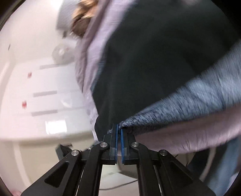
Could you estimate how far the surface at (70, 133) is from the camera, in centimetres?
129.5 cm, roughly.
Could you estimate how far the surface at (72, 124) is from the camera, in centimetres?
135.7 cm, roughly.
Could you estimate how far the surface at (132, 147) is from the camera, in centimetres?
7.7 cm, roughly.
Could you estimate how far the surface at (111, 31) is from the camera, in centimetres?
26.1 cm, roughly.
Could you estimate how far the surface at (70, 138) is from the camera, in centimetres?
136.9 cm, roughly.
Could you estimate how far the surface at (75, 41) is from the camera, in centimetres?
154.7 cm, roughly.
